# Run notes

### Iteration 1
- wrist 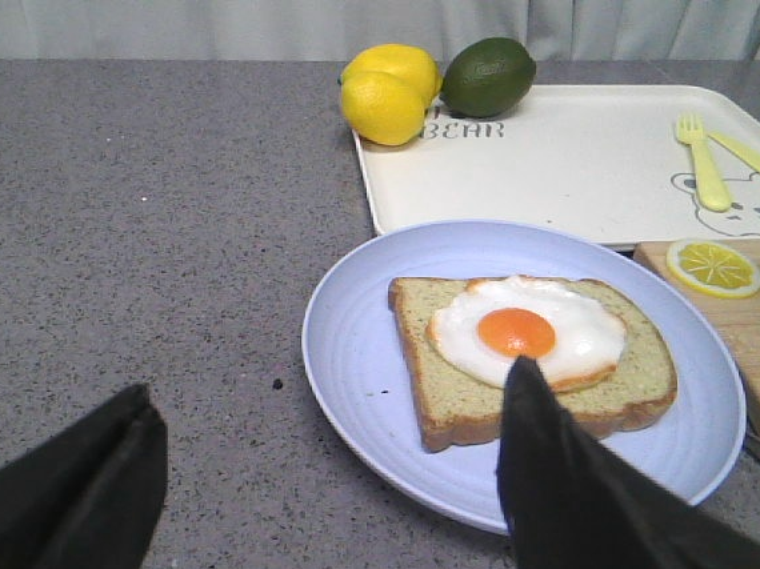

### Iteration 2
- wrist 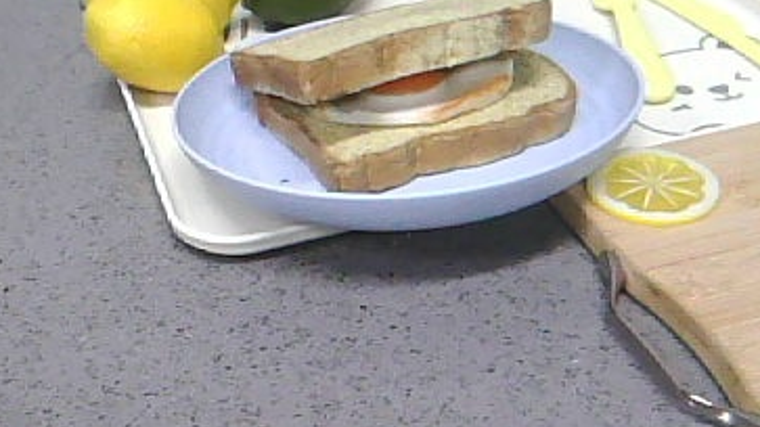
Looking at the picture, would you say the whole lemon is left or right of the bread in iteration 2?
left
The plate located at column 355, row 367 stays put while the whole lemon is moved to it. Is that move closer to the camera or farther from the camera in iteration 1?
closer
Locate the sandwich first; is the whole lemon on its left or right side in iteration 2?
left
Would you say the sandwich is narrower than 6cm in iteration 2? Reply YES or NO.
NO
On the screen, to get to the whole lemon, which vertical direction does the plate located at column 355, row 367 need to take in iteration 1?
up
